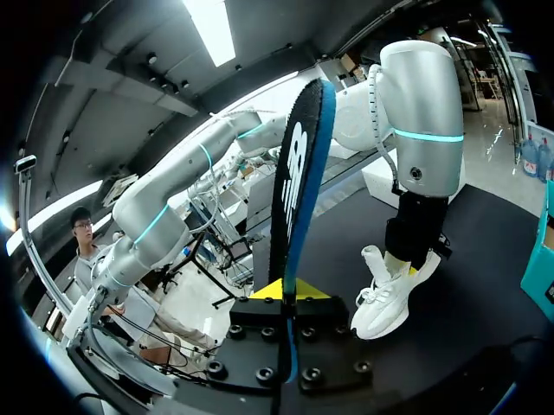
Query: Find the depth of the spot at (316, 76). In m, please. Round it. Format: JSON
Result: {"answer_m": 3.9}
Query: Is it the case that the spot at (245, 210) is closer to the camera than the shoe seen at (390, 298)? Format: JSON
Result: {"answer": false}
Query: hey which is further back, the spot at (215, 87) or the spot at (255, 334)
Format: JSON
Result: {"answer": "spot at (215, 87)"}
Query: What's the camera's distance to the spot at (157, 291)? In m, please. Round it. Format: JSON
Result: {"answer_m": 3.3}
Query: For this image, determine the depth of the spot at (208, 82). In m, please. Round it. Format: JSON
Result: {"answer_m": 3.2}
Query: quick q: the spot at (154, 125) under 2 m from the cam? Format: JSON
Result: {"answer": false}
Query: Estimate the real-world distance between the spot at (154, 125) and the shoe seen at (390, 298). In m, please. Round it. Format: JSON
Result: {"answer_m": 5.3}
